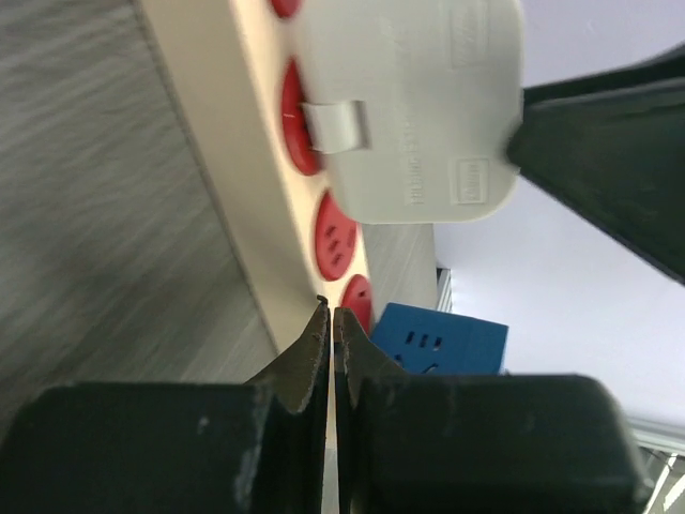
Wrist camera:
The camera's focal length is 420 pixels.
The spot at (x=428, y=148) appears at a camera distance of 113 millimeters.
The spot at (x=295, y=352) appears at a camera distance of 97 millimeters.
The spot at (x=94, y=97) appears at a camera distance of 97 millimeters.
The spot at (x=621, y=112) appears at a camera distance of 82 millimeters.
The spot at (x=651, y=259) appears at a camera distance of 89 millimeters.
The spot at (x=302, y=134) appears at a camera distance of 121 millimeters.
